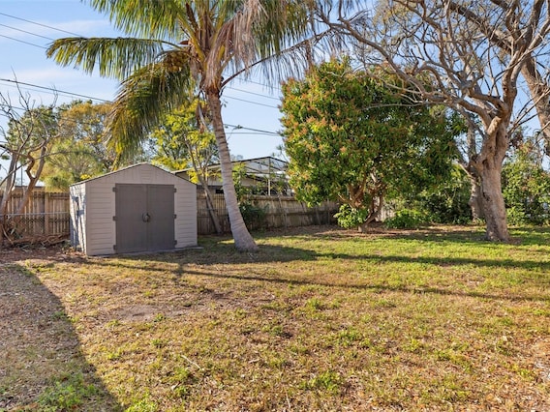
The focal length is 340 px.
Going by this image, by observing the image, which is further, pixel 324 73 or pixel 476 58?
pixel 324 73

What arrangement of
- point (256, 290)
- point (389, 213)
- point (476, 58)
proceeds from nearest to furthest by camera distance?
point (256, 290) → point (476, 58) → point (389, 213)

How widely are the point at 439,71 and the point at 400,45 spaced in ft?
4.09

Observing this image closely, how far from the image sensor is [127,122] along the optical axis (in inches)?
298

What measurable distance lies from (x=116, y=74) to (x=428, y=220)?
11903 mm

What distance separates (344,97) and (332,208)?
6.81 metres

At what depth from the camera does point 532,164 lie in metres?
11.6

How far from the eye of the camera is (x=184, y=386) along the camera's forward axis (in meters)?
2.24

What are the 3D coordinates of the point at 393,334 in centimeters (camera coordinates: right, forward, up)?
(106, 306, -115)

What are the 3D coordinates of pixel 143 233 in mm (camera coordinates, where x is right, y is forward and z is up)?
(-2977, 7717, -625)

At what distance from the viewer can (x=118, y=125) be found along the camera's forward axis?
759cm

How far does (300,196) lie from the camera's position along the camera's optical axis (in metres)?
10.1

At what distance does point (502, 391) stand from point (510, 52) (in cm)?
867

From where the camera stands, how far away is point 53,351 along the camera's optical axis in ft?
9.15

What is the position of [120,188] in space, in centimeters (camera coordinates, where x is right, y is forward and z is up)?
(-338, 745, 39)

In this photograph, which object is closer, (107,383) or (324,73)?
(107,383)

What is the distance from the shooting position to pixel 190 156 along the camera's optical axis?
12.2 metres

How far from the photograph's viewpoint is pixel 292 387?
7.33 ft

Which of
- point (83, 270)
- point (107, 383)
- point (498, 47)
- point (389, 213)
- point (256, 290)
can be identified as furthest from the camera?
point (389, 213)

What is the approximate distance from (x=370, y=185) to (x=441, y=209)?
17.1 ft

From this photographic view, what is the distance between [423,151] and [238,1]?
599cm

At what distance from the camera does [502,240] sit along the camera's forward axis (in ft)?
26.8
